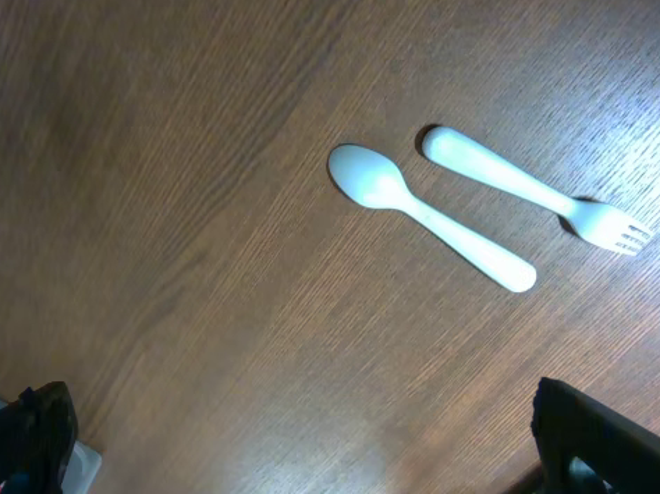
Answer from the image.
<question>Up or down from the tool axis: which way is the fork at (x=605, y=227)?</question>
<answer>down</answer>
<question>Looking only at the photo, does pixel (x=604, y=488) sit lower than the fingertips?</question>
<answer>yes</answer>
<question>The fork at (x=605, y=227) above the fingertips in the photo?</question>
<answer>yes</answer>
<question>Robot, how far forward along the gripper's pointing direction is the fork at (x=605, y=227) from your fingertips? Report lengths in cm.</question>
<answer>roughly 18.6 cm</answer>
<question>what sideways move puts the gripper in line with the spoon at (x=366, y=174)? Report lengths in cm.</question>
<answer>right by 4.5 cm</answer>
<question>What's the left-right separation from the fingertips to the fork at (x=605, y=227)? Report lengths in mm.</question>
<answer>right by 192 mm</answer>
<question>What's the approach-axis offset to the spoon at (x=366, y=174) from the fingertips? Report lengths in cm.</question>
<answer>roughly 20.3 cm</answer>
